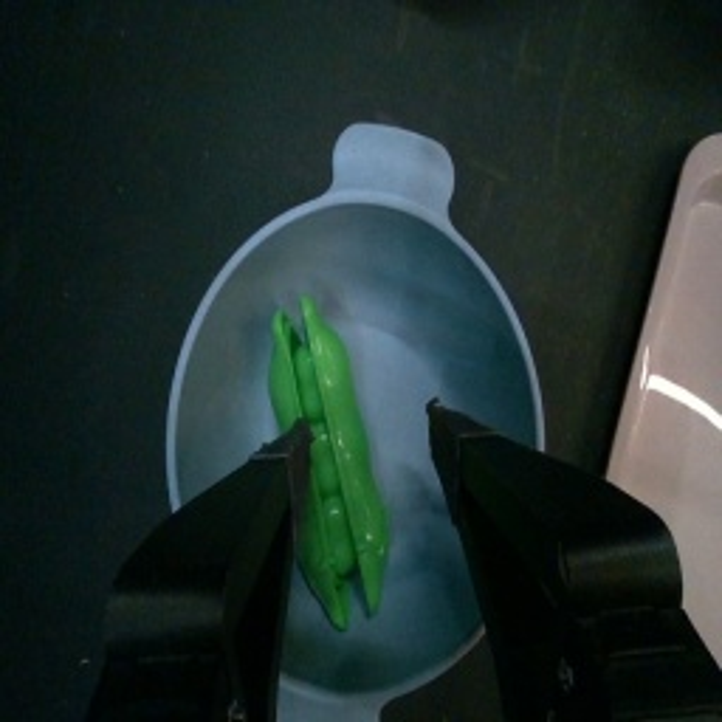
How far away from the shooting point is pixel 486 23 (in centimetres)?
21.2

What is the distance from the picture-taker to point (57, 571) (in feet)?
0.675

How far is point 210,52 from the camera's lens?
211 millimetres

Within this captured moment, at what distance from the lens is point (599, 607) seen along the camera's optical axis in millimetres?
71

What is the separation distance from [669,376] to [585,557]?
6.81 inches

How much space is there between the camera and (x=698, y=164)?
0.642ft

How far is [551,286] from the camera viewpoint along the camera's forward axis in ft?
0.685

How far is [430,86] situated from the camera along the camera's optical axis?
21.1cm

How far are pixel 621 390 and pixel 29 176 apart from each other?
292 mm

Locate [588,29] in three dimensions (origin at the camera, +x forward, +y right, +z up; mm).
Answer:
(212, 109, 122)

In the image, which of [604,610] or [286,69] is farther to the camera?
[286,69]

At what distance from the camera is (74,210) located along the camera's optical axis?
209 millimetres

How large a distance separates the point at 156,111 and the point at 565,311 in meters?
0.208

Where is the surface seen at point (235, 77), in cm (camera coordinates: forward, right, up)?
(21.1, -6.1, 10.3)

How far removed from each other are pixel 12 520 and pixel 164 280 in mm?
111

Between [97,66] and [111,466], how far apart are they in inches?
5.69

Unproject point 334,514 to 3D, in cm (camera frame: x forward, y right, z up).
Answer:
(16.3, -1.0, -4.2)

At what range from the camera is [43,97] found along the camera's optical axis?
21.0 centimetres

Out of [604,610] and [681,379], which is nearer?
[604,610]

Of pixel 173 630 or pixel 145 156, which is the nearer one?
pixel 173 630

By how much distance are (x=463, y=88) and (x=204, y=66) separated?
12.5cm
